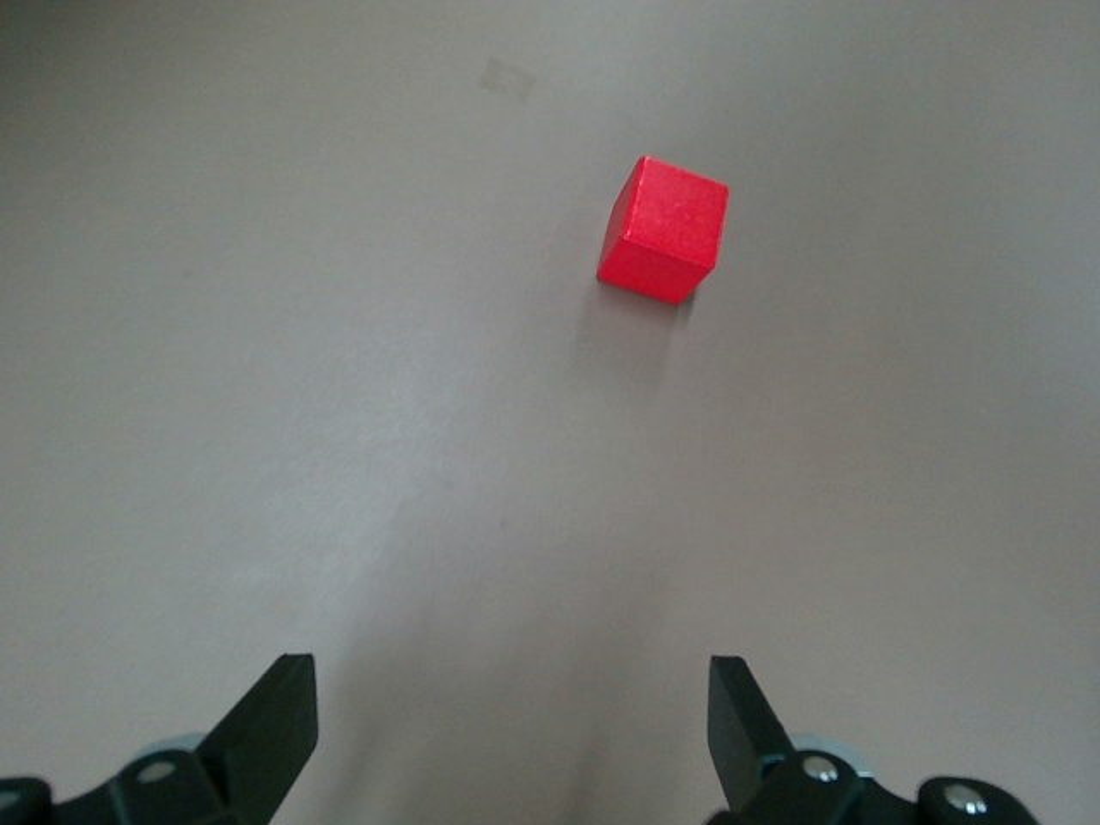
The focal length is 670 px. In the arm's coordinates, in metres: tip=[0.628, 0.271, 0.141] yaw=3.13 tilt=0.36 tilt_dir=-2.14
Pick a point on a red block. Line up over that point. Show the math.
Red block: pixel (662, 241)
Going straight down, the gripper lands at: (473, 625)
Gap right in the picture ≈ 0.086 m
Gap up in the picture ≈ 0.176 m
Picture right, in the arm's axes = (cos(yaw), sin(yaw)) = (cos(3.13), sin(3.13)) = (-1.000, 0.012)
Picture up, in the arm's axes = (-sin(yaw), cos(yaw)) = (-0.012, -1.000)
Move = gap right × picture right + gap up × picture up = 0.086 × (-1.000, 0.012) + 0.176 × (-0.012, -1.000) = (-0.088, -0.175) m
Target = tip + move = (0.628, 0.271) + (-0.088, -0.175) = (0.540, 0.096) m
Distance to move = √((-0.088)² + (-0.175)²) = 0.196 m
Lined up before moving (within 0.02 m)? 0.196 ≥ 0.02, so no
